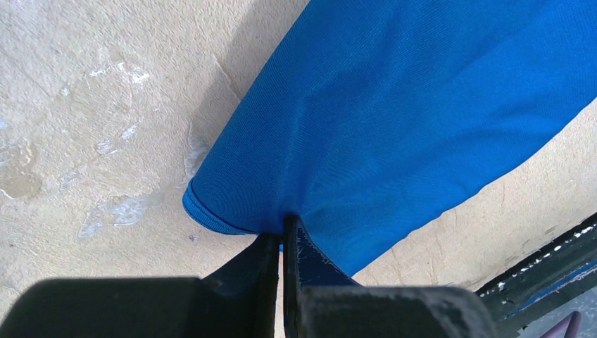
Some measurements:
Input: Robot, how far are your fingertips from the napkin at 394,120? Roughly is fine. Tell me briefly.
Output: Right now, the napkin at 394,120 is 3 inches from the gripper tips.
